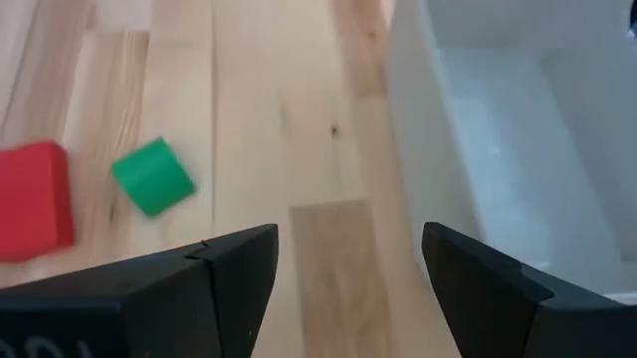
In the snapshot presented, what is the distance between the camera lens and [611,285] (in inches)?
7.22

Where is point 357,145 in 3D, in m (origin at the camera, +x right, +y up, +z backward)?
(0.023, 0.024, -0.208)

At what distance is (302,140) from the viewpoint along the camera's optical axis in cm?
20.6

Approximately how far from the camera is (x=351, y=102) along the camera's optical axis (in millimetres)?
221

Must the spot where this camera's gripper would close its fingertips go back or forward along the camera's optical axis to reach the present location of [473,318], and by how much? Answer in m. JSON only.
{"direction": "back", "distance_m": 0.032}

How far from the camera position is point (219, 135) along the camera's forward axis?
203 millimetres

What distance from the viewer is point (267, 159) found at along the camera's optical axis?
0.199m

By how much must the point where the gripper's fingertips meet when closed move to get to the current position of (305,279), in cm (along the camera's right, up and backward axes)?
(-1.9, -3.3, -6.3)

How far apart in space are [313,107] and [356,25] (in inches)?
3.43

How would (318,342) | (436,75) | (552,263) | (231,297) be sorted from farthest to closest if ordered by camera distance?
(552,263) → (318,342) → (436,75) → (231,297)

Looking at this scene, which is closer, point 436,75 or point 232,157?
point 436,75

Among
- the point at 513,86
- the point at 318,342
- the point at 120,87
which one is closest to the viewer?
the point at 318,342

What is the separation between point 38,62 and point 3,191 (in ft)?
0.336

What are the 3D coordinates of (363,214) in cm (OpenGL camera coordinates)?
(2.5, -1.9, -19.0)

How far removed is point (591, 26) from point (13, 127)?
36.9 cm

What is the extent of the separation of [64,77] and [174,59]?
71 millimetres

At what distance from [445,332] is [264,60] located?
8.12 inches

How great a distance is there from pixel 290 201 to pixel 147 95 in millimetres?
119

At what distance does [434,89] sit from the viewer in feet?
0.455

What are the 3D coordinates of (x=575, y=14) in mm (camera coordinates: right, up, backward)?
(170, 112, -213)

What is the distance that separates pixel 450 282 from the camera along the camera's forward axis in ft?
0.286

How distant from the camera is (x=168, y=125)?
0.666 ft

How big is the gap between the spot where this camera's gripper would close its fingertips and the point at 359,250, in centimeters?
7.5

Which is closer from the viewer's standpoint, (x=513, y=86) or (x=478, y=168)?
(x=478, y=168)

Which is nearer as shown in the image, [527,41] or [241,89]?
[241,89]

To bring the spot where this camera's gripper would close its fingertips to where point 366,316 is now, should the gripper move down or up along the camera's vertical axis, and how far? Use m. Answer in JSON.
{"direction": "down", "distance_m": 0.051}

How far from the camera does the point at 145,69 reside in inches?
8.61
